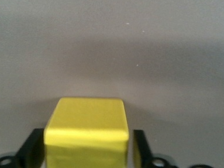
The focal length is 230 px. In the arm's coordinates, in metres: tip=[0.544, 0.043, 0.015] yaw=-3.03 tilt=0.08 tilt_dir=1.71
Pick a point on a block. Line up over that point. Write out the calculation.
Block: at (86, 152)
Going straight down, the gripper lands at: (90, 141)
Error right in the image: about 0.000 m
Error up in the image: about 0.011 m, after correcting for the viewing angle (in raw pixels, the point is below the landing spot)
Image right, in the arm's axes = (cos(yaw), sin(yaw)) = (cos(-3.03), sin(-3.03)) = (-0.994, -0.111)
Image up, in the arm's axes = (-sin(yaw), cos(yaw)) = (0.111, -0.994)
Move = error right * image right + error up * image up = 0.000 * (-0.994, -0.111) + 0.011 * (0.111, -0.994) = (0.001, -0.011) m
Target = tip + move = (0.544, 0.043) + (0.001, -0.011) = (0.545, 0.032) m
Length of the move = sqrt(0.001^2 + (-0.011)^2) = 0.011 m
Lined up before the move (within 0.02 m)? 0.011 < 0.02, so yes
